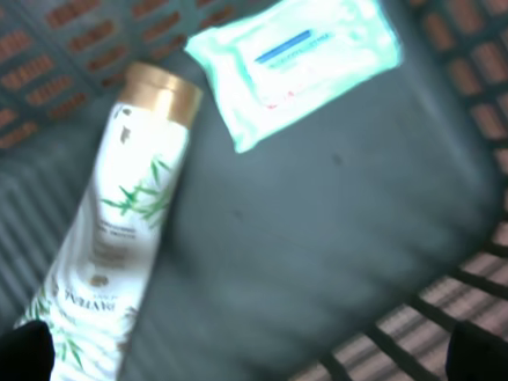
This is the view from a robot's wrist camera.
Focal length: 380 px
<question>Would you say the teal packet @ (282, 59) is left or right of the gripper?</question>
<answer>Right</answer>
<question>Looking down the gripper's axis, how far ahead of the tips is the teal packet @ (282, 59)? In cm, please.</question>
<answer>19.5cm</answer>
